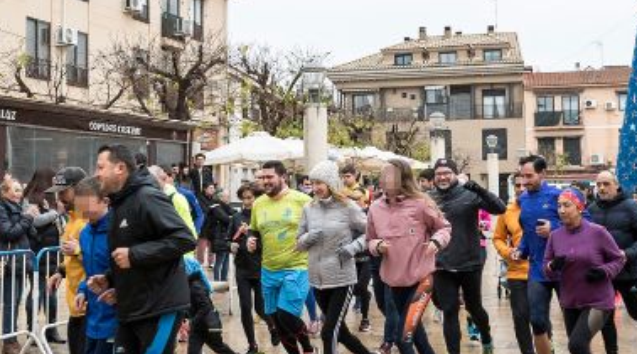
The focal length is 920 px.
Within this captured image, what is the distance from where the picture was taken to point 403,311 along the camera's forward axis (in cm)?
657

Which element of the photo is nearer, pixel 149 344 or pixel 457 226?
pixel 149 344

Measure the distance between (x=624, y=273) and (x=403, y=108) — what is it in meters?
50.2

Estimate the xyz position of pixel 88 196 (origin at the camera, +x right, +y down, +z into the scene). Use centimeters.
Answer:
(-135, 11, 533)

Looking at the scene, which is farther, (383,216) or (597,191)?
(597,191)

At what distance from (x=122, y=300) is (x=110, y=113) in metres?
16.5

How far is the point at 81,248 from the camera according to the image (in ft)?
18.6

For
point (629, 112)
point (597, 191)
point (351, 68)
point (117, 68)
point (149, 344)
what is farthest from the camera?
point (351, 68)

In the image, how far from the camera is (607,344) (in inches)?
327

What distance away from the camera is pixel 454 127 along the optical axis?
5982 centimetres

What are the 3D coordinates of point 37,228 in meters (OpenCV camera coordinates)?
(-3.12, 0.57, 10.11)

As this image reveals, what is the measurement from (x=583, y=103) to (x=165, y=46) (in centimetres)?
3808

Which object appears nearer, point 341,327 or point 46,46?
point 341,327

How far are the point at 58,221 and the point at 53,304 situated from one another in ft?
3.69

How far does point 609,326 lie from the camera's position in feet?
26.5

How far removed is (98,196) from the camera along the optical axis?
210 inches

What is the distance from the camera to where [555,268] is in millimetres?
6899

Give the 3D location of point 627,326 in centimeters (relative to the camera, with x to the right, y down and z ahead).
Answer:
(377, 182, 1133)

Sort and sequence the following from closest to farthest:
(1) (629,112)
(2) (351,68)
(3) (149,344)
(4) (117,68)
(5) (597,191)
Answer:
(3) (149,344) → (5) (597,191) → (1) (629,112) → (4) (117,68) → (2) (351,68)

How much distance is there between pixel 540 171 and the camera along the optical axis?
862cm

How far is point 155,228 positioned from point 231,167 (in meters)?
22.1

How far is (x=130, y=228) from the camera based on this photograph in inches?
194

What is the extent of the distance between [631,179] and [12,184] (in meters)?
9.48
